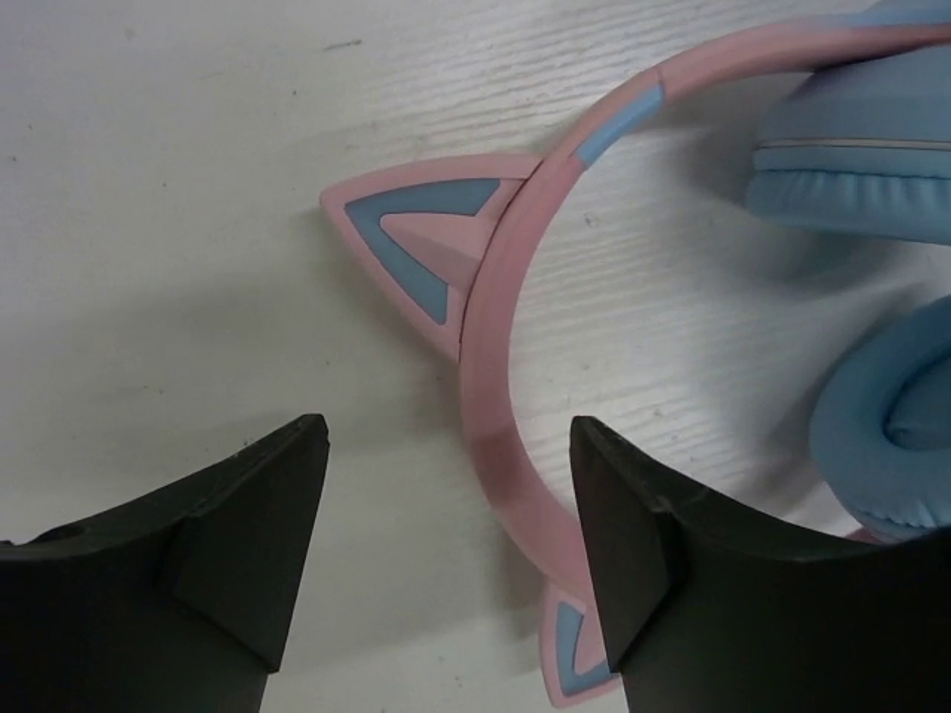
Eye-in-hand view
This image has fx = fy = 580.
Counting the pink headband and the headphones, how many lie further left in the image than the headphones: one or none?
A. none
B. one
B
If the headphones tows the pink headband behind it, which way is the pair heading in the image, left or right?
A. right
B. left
A
